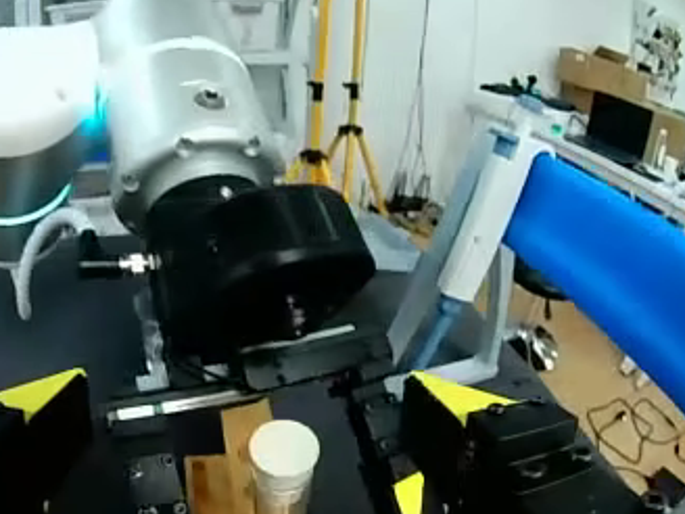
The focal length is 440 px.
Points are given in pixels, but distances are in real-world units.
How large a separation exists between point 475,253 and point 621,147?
195.3cm

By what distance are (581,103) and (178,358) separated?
3454 mm

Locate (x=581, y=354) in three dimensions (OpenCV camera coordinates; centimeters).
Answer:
(108.3, 43.8, 172.8)

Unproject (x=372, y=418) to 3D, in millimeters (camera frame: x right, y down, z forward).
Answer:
(17, 75, 198)

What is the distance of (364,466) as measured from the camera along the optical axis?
199mm

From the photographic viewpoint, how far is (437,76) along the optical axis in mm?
2552

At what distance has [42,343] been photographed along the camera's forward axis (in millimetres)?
410

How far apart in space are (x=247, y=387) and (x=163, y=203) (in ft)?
0.294

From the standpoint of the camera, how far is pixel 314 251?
13.2 centimetres

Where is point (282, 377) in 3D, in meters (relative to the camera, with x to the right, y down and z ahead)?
(-0.023, 0.050, 0.177)

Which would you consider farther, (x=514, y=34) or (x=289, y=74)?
(x=514, y=34)

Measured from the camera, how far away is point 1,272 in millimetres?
502

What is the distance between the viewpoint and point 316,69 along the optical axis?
5.410 ft

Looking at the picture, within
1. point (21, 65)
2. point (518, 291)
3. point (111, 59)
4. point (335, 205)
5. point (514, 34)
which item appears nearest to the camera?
point (335, 205)

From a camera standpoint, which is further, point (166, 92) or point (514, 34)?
point (514, 34)

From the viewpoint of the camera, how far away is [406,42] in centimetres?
236.8

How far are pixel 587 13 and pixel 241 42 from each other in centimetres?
292.1

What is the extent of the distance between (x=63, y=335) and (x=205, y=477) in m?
0.264

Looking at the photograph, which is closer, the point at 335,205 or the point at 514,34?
the point at 335,205

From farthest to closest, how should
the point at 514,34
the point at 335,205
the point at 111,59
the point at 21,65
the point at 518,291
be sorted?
the point at 514,34
the point at 518,291
the point at 111,59
the point at 21,65
the point at 335,205

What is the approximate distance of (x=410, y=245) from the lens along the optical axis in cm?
63.8

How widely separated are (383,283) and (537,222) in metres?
0.355

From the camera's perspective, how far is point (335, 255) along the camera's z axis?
0.449ft
